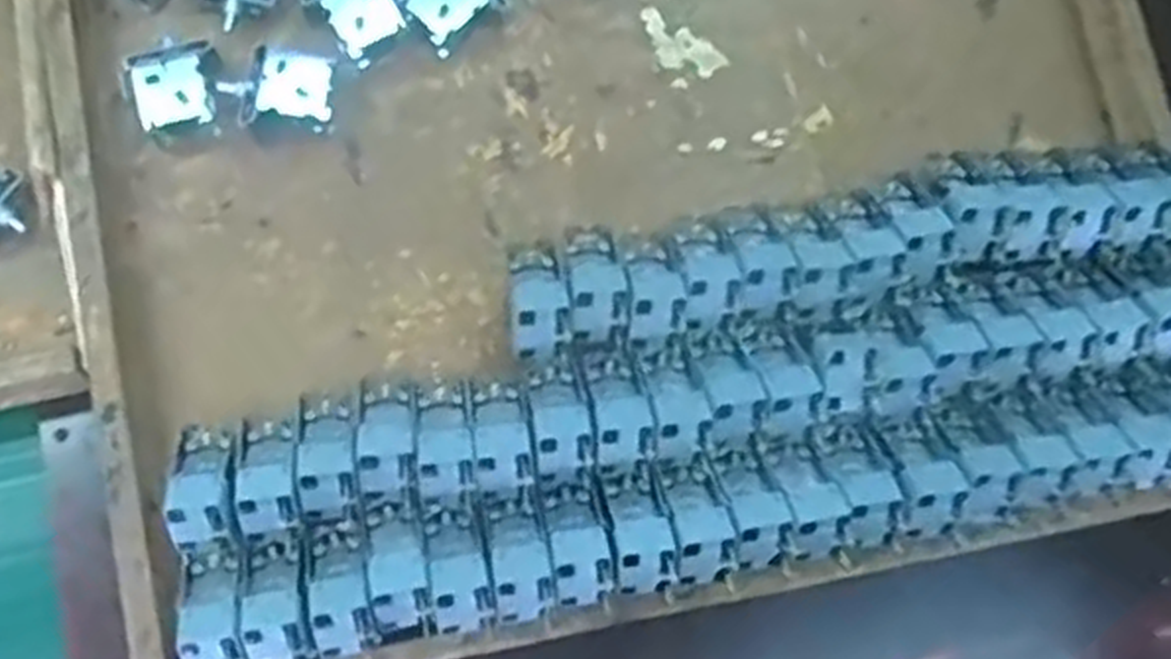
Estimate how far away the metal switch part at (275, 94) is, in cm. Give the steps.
Endpoints: (214, 88), (333, 88)
Real size ~ 5.5 cm
Apparent size = 333 - 214 = 119 px
Focal length ~ 1100 px
Depth = focal length * real size / apparent size = 1100 * 5.5 / 119 = 50.8 cm
